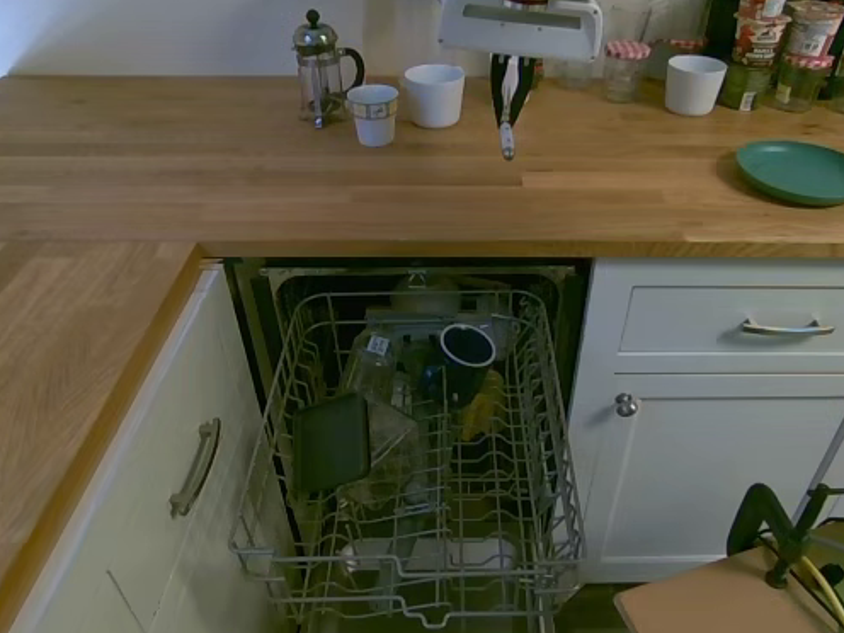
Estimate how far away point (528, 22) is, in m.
0.781
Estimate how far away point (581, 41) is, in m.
0.792
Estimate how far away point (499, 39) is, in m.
0.795
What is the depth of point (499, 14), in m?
0.779
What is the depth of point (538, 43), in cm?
79.5
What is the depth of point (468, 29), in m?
0.789
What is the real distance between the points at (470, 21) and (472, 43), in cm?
2.5
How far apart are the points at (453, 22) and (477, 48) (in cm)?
4.1
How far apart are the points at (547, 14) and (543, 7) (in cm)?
1.0
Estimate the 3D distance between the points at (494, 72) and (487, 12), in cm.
7.2
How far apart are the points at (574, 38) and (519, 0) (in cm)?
8.2
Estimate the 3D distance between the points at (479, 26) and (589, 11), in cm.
12.7
